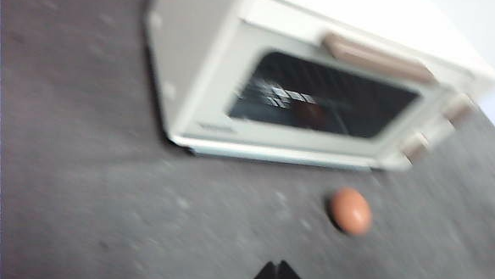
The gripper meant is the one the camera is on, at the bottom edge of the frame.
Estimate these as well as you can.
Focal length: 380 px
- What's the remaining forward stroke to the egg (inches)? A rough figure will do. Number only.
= 13
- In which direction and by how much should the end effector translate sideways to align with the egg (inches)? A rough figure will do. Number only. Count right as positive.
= 3
